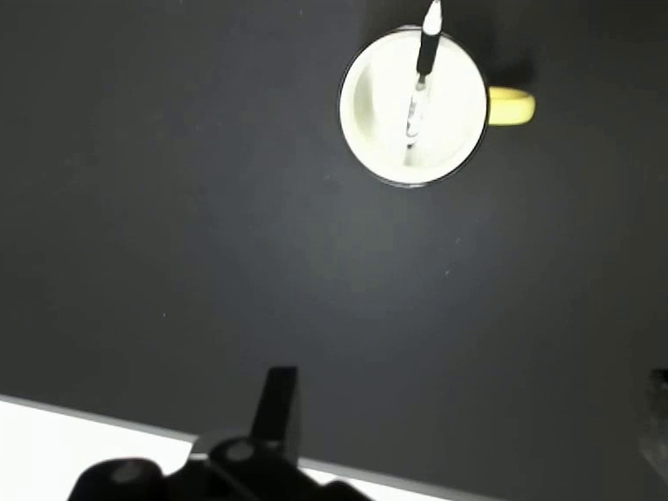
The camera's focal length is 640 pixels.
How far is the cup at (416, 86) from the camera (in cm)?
38.8
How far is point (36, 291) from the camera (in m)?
0.587
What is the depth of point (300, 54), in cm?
47.3
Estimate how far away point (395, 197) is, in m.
0.512
